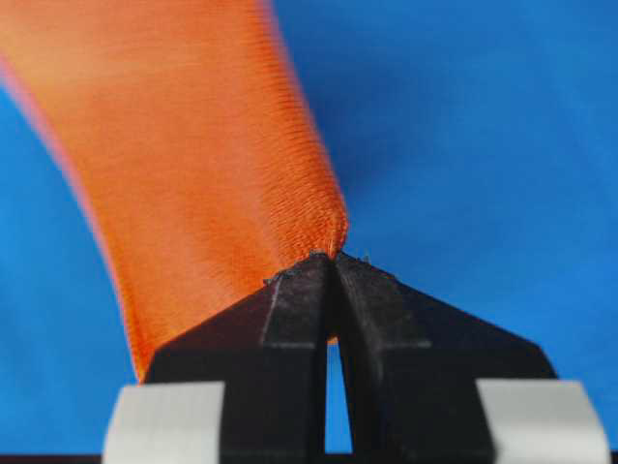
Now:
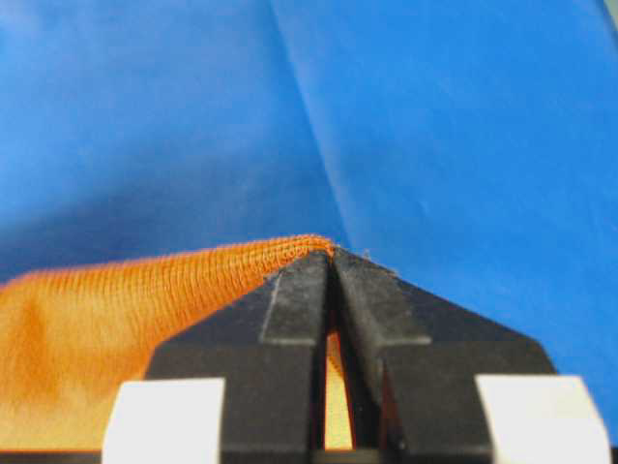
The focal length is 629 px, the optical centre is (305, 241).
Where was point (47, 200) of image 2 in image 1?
out of view
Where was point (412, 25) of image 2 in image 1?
out of view
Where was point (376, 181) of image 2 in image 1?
out of view
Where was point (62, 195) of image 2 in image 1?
out of view
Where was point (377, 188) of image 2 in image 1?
out of view
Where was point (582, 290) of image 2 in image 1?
out of view
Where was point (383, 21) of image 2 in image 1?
out of view
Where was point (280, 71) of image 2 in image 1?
out of view
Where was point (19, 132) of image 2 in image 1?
out of view
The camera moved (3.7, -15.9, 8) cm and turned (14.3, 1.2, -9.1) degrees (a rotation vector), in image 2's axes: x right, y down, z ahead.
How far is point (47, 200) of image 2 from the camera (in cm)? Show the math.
In image 1: out of view, so can't triangulate
Depth by eye ≈ 28.5 cm
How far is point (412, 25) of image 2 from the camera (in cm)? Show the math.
In image 1: out of view, so can't triangulate
Depth by eye ≈ 33.5 cm
